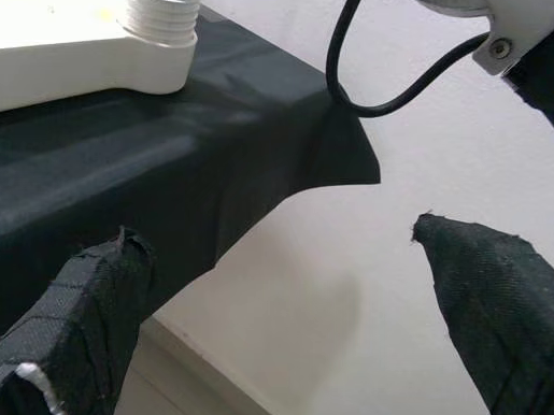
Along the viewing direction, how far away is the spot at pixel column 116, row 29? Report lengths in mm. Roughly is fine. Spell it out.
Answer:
two hundred seventy-one millimetres
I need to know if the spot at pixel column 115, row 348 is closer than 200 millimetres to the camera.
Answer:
yes
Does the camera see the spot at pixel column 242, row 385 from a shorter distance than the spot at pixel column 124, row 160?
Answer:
no
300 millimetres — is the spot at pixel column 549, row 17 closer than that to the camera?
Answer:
yes
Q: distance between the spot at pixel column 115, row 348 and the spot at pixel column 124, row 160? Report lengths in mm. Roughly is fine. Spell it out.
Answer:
one hundred sixty-eight millimetres
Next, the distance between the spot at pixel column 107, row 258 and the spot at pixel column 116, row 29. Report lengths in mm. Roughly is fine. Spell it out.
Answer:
two hundred thirty-six millimetres
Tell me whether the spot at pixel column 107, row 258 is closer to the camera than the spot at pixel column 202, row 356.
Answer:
yes
